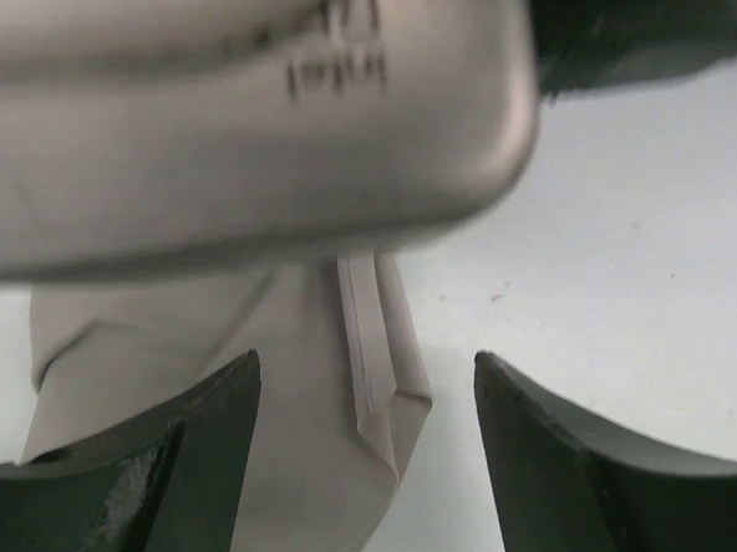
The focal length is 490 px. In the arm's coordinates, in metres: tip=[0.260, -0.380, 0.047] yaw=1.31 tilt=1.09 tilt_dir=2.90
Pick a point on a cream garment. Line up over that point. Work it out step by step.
Cream garment: pixel (116, 348)
Going straight down, the gripper lands at: (369, 368)
Offset right in the image ≈ -0.096 m
Offset up in the image ≈ 0.007 m
Image right, in the arm's axes = (cos(yaw), sin(yaw)) = (cos(1.31), sin(1.31)) = (0.258, 0.966)
Image up, in the arm's axes = (-sin(yaw), cos(yaw)) = (-0.966, 0.258)
Move = offset right * image right + offset up * image up = -0.096 * (0.258, 0.966) + 0.007 * (-0.966, 0.258) = (-0.032, -0.091) m
Target = tip + move = (0.260, -0.380) + (-0.032, -0.091) = (0.228, -0.471) m
Distance to move = sqrt((-0.032)^2 + (-0.091)^2) = 0.096 m
Lined up before the move (within 0.02 m)? 0.096 >= 0.02, so no
